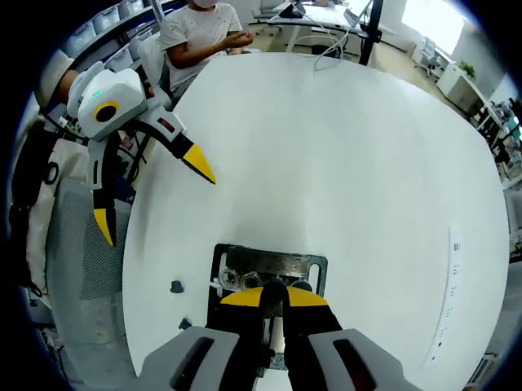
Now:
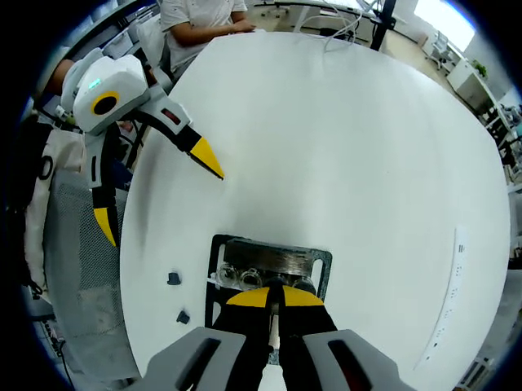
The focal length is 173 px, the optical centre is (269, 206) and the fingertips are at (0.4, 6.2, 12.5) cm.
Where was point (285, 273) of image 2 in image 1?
[283, 275]
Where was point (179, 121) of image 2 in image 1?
[174, 129]
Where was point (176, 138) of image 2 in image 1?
[171, 145]
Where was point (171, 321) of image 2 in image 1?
[173, 327]
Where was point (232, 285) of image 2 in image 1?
[233, 288]
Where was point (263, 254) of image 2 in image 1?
[263, 258]
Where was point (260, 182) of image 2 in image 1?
[256, 193]
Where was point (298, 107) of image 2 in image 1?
[291, 122]
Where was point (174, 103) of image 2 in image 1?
[170, 113]
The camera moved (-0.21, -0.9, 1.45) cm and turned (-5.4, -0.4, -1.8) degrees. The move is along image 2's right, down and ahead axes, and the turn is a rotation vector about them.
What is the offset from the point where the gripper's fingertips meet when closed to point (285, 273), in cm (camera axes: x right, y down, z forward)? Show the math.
In image 1: (283, 275)
Lens distortion: small
Corrected for the turn = (283, 275) rotated by (5.4, 0.4, 1.8) degrees = (282, 257)
Parallax in y = 257 − 273 = -16 px
Pixels from centre = 257 − 206 = 51 px
Depth = (focal length × move down − pixels from centre × move ahead) / parallax = (173 × (-0.9) − 51 × 1.45) / (-16) = (-155.7 − 73.95) / (-16) = -229.65 / (-16) = 14.4 cm
Right of the camera ≈ 1.4 cm
Down from the camera ≈ 5.9 cm
From the fingertips = (right, down, depth) − fingertips = (1.4, 5.9, 14.4) − (0.4, 6.2, 12.5) = (1.0, -0.3, 1.9) cm
Would the fingertips close on that exact spot? no
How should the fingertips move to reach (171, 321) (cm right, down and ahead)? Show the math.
In image 1: (173, 327)
Lens distortion: too large to triangulate
Depth ≈ 18.2 cm
Right of the camera ≈ -14.4 cm
Down from the camera ≈ 16.8 cm
From the fingertips = (right, down, depth) − fingertips = (-14.4, 16.8, 18.2) − (0.4, 6.2, 12.5) = (-14.8, 10.6, 5.7) cm
Would the fingertips close on that exact spot? no
